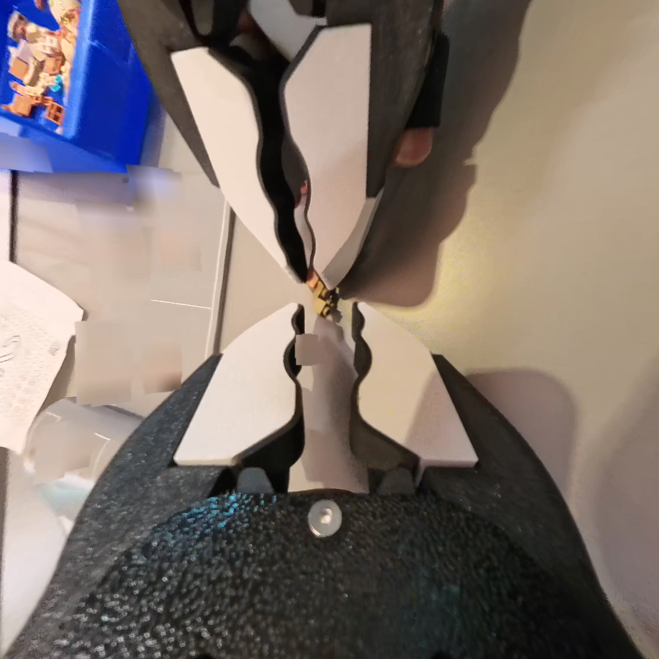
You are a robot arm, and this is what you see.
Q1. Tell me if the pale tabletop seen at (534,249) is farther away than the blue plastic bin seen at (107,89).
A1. Nope.

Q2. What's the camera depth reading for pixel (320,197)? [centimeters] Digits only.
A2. 10.1

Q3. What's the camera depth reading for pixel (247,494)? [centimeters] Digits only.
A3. 5.6

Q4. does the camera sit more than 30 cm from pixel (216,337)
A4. Nope.

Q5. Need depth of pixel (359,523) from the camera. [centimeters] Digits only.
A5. 4.8

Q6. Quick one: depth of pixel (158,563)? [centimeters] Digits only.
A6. 4.3

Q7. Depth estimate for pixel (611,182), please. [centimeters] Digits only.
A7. 11.3

